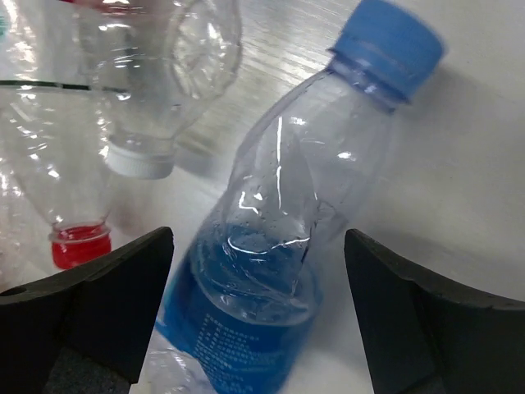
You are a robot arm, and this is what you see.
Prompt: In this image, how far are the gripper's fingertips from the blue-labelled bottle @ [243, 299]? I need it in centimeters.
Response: 2.9

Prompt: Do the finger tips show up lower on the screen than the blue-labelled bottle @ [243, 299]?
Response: no

